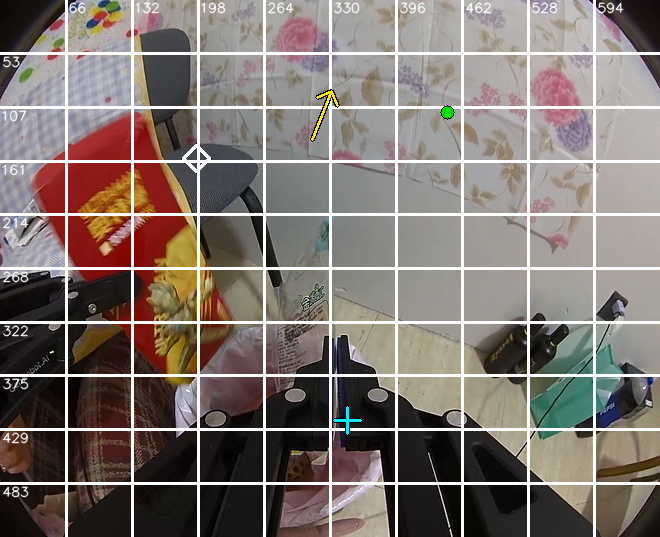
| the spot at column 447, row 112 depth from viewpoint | 33.8 centimetres |
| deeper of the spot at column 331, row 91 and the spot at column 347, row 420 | the spot at column 331, row 91 |
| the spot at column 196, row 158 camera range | 33.2 centimetres |
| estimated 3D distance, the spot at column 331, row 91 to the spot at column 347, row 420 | 52.3 centimetres |
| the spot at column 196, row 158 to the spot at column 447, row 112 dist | 43.1 centimetres |
